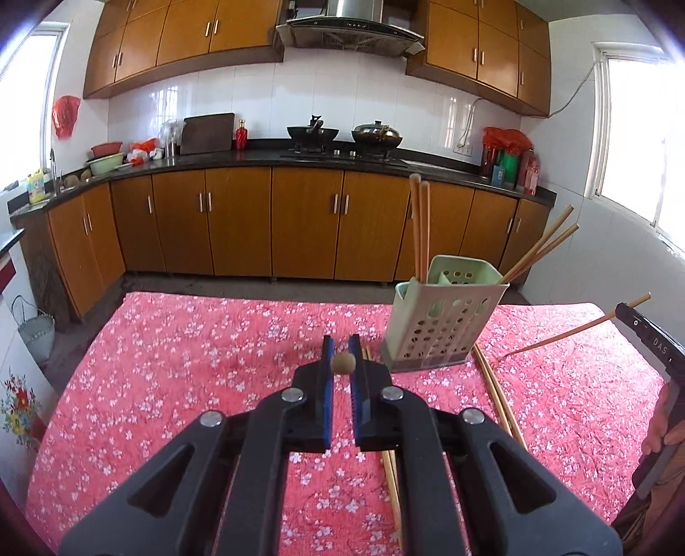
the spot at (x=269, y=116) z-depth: 5.2 feet
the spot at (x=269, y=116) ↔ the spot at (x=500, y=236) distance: 6.1 feet
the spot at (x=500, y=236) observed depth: 5.2 feet
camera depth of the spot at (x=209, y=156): 4.6 feet
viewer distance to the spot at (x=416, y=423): 0.2 feet
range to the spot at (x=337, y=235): 5.0 feet
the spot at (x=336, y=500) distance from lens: 0.6 feet
